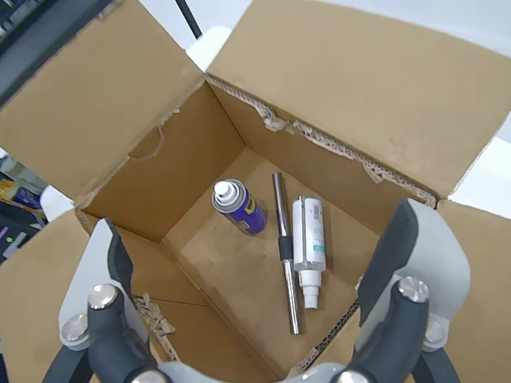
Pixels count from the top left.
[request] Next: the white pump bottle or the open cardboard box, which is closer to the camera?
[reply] the open cardboard box
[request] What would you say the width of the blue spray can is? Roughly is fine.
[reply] 39 mm
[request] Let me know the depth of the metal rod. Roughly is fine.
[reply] 357 mm
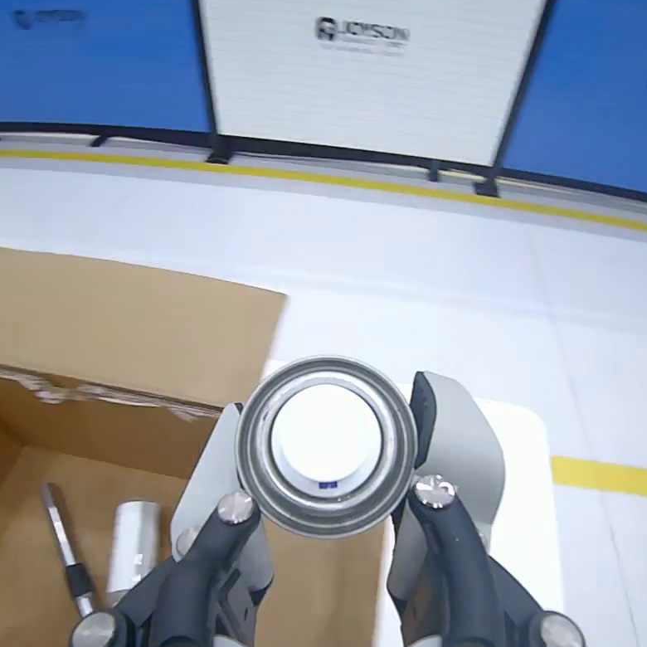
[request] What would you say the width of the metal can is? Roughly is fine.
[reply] 45 mm
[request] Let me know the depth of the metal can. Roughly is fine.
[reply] 99 mm
